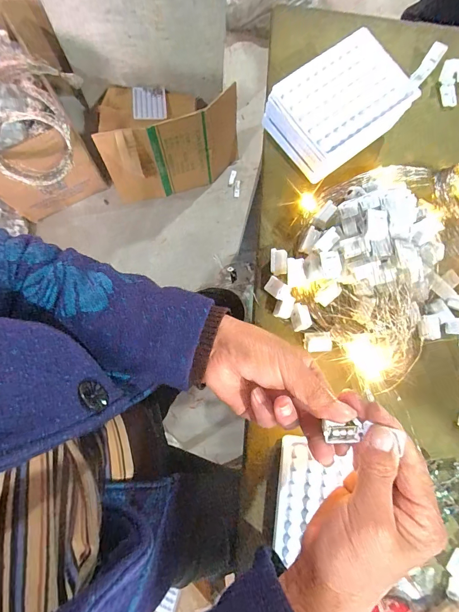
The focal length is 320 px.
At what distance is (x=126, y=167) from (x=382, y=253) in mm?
858

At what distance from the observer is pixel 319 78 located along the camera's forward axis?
345mm

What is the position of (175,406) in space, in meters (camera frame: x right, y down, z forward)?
(-0.164, 0.308, 0.991)

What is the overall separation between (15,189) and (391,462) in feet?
3.517

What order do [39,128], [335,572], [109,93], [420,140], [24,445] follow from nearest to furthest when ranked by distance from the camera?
[24,445] → [335,572] → [420,140] → [39,128] → [109,93]

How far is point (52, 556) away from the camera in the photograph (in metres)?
0.215

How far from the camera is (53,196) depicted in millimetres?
984

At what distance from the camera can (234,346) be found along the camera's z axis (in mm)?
253

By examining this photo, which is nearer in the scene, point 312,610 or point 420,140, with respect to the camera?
point 312,610

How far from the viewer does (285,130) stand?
0.359 metres

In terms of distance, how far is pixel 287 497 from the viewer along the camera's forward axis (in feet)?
1.027

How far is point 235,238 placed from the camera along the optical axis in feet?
3.508

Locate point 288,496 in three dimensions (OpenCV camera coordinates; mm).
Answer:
(57, 183, 313)

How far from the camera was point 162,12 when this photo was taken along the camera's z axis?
0.782 m

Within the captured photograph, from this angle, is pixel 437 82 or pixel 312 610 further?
pixel 437 82

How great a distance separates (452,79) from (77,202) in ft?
3.340

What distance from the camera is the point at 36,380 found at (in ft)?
0.656

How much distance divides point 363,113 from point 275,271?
0.190 meters

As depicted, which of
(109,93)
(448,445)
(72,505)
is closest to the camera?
(72,505)

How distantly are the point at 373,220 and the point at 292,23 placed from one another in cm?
30.0

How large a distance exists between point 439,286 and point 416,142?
0.617 ft

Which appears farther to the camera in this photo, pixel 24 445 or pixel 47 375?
pixel 47 375

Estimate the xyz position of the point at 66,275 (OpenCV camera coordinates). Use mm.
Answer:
(-134, -25, 267)
